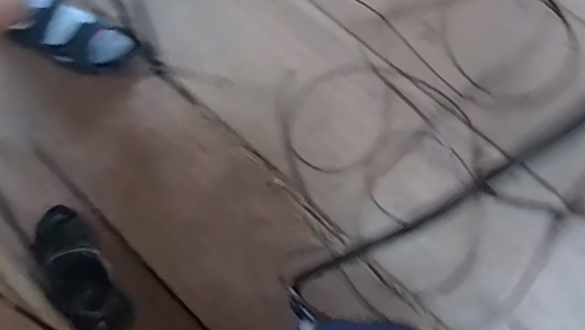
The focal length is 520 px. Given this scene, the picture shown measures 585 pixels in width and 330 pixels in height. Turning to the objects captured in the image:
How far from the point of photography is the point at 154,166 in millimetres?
989

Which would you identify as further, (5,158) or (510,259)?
(5,158)

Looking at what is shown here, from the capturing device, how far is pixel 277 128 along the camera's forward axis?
1.002 metres

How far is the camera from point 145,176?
0.986 meters

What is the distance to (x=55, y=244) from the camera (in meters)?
0.911

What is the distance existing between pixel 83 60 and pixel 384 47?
578mm

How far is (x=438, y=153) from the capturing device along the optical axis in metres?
0.906

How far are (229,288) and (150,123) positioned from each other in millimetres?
342

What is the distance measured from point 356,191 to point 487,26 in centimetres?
43.9

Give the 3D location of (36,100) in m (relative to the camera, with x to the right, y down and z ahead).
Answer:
(-0.471, -0.121, 0.986)

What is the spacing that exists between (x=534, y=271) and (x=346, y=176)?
1.150ft

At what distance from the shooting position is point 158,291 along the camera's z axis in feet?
3.082

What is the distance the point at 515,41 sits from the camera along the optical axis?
1.011 meters

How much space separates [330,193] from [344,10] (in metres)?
0.368

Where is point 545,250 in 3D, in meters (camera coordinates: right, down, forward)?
(0.411, 0.138, 0.822)

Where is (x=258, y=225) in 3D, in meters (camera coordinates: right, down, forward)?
(-0.060, 0.110, 0.956)

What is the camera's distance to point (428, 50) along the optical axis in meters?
1.028

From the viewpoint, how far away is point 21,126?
0.975m

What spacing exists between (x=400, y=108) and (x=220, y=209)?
14.97 inches

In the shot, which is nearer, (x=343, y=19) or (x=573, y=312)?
(x=573, y=312)
